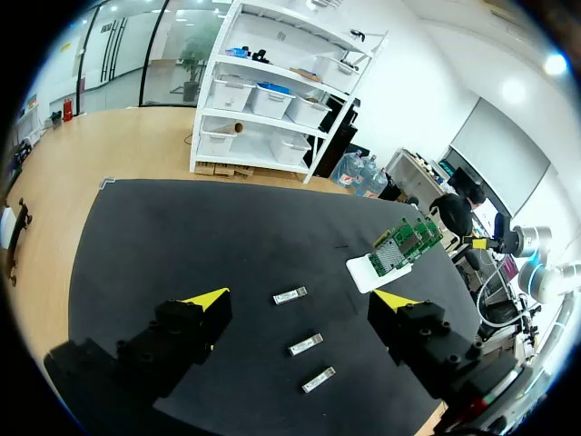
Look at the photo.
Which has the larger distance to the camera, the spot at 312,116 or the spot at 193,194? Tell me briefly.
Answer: The spot at 312,116 is deeper.
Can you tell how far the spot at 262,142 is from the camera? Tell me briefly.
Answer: Its depth is about 1.837 meters.
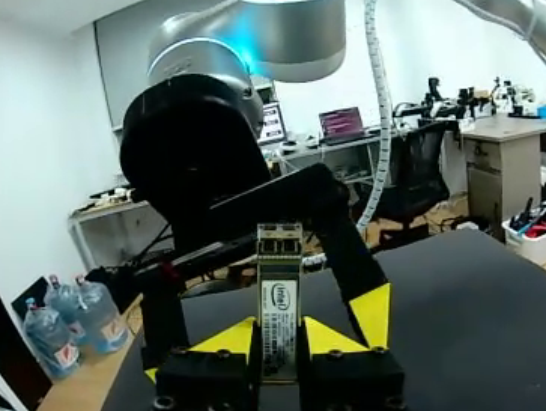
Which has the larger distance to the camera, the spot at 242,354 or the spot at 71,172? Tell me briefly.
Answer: The spot at 71,172 is deeper.
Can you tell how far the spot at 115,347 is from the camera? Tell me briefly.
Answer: Its depth is about 1.629 meters.
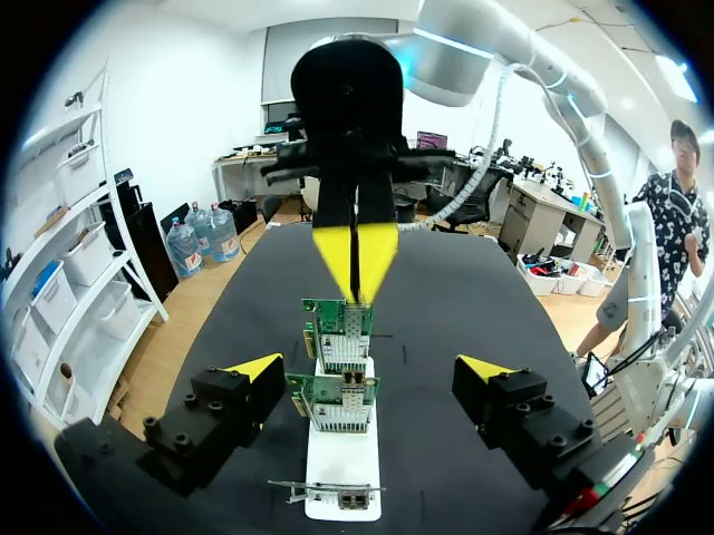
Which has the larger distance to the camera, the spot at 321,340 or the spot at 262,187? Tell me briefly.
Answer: The spot at 262,187 is deeper.
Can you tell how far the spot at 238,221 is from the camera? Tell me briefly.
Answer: Its depth is about 2.119 meters.
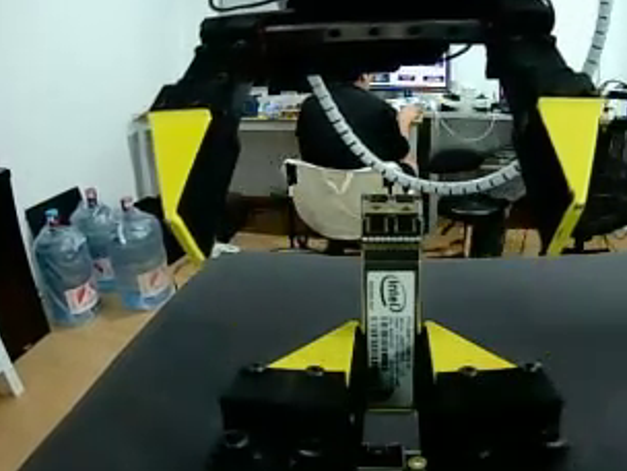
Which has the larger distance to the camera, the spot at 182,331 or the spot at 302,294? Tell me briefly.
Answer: The spot at 302,294 is deeper.
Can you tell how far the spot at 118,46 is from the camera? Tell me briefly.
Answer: Its depth is about 2.324 meters.
